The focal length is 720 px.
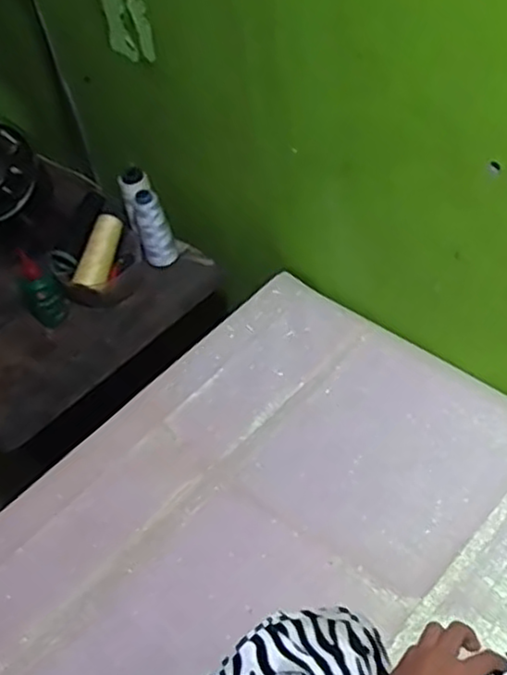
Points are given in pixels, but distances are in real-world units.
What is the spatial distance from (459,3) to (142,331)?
58.9 centimetres

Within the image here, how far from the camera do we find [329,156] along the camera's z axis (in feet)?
2.812

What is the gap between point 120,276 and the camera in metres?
1.032

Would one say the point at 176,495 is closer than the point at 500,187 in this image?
No

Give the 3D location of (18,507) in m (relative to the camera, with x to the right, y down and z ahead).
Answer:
(-0.267, 0.194, 0.831)

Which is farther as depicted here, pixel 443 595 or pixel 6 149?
pixel 6 149

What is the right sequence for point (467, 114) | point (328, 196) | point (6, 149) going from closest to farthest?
point (467, 114), point (328, 196), point (6, 149)

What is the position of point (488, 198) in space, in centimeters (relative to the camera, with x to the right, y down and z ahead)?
(22.5, -13.3, 68.9)

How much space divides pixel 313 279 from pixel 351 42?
1.190ft

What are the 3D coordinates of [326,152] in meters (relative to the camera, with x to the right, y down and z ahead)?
(0.086, -0.215, 0.857)

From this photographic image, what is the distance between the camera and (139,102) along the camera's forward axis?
1149 mm

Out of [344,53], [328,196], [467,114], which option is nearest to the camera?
[467,114]

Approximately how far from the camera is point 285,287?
39.83 inches

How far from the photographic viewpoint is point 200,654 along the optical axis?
677mm

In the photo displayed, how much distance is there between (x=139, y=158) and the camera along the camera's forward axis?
122.5 centimetres

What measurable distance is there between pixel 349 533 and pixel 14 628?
35.7 cm

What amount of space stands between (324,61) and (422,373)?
37.4cm

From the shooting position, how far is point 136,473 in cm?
82.5

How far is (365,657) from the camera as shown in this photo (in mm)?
618

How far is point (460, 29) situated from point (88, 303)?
61.8 centimetres

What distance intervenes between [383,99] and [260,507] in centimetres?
44.7

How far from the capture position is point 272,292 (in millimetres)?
1009

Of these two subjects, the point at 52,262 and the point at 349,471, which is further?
the point at 52,262
